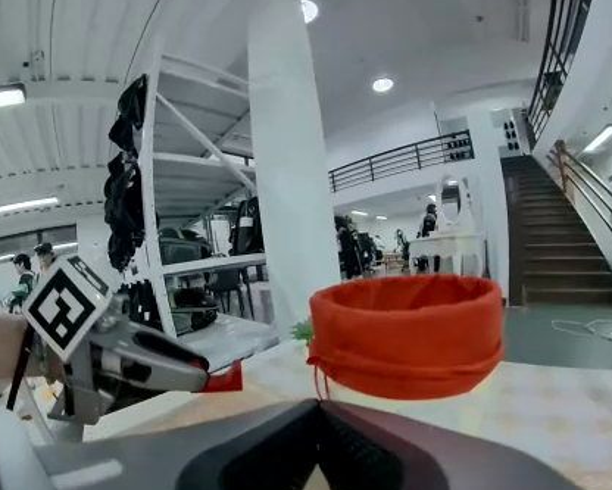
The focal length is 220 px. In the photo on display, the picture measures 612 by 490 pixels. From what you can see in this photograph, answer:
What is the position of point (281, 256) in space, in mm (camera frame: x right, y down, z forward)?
(-100, 47, 916)

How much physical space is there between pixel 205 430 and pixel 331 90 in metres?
7.68

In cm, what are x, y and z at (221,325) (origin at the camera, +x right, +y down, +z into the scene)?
(-55.5, 50.5, 132.9)

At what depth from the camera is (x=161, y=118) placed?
1.08 meters

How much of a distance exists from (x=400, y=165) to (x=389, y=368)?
6.95 metres

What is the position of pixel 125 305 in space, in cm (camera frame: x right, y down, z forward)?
(-20.4, 5.8, 20.8)

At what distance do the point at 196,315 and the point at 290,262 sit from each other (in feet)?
2.78

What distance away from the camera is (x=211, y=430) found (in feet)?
0.19

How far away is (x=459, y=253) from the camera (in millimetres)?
2068

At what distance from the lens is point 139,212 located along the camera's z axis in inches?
27.52

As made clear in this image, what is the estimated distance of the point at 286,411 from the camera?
78 mm

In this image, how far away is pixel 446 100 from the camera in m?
5.28

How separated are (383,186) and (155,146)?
5969mm

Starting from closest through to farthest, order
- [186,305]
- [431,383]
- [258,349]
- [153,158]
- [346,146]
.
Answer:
[431,383]
[153,158]
[258,349]
[186,305]
[346,146]

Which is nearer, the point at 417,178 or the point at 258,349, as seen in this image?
the point at 258,349

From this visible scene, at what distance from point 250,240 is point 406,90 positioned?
7.02 metres

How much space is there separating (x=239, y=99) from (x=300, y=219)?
801 mm

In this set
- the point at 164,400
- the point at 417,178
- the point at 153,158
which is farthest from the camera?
the point at 417,178

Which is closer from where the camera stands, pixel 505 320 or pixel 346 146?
pixel 505 320

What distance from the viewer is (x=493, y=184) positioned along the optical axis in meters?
1.93

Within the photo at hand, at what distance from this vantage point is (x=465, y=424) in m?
0.18

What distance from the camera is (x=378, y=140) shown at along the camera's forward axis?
20.723 feet

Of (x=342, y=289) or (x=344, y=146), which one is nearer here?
(x=342, y=289)
